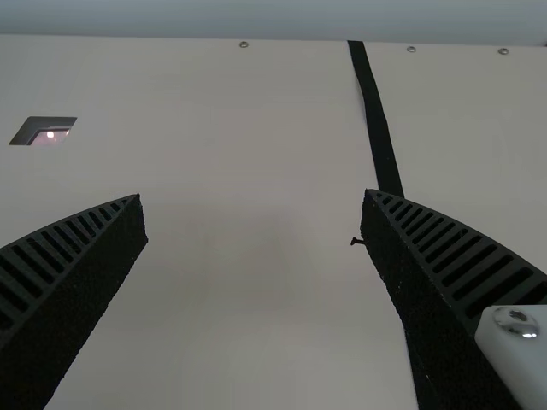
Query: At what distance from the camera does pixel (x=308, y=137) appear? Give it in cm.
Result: ~39.1 centimetres.
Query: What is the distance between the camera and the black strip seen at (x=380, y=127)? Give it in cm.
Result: ~40.1 centimetres.
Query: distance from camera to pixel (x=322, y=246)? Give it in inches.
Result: ~12.0 inches.
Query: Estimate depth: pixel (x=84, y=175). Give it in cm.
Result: ~35.8 centimetres.
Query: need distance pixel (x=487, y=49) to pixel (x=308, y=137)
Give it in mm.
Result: ~349 millimetres.
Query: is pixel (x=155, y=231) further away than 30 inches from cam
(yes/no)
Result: No.
